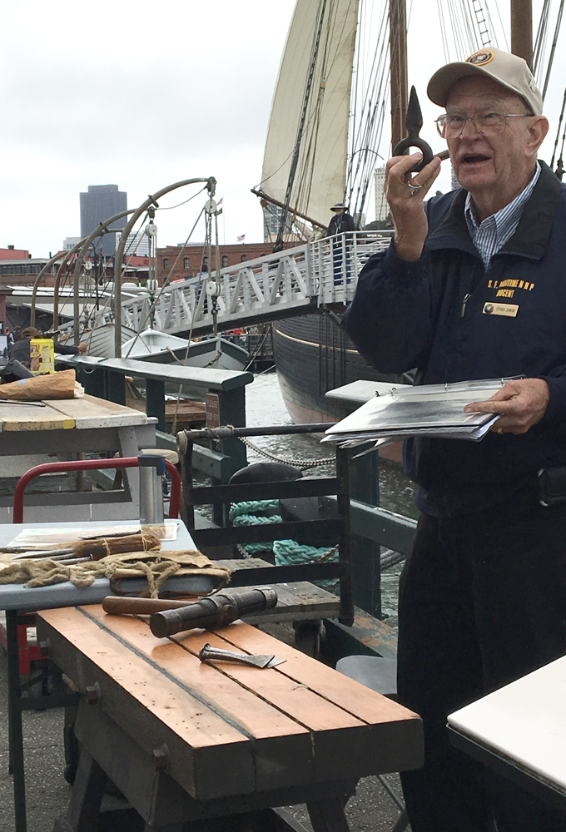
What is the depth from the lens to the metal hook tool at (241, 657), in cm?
184.2
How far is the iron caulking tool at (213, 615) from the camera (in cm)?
203.5
